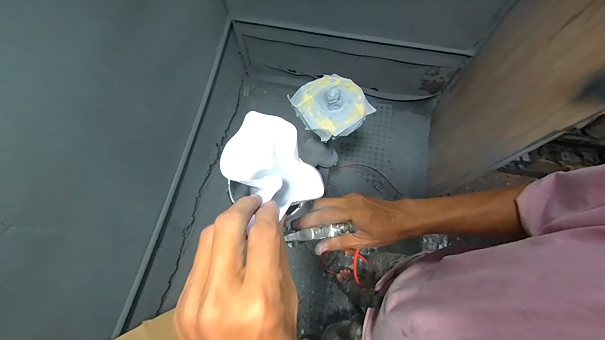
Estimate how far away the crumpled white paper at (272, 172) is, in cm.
25.3
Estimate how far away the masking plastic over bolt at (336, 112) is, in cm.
61.3
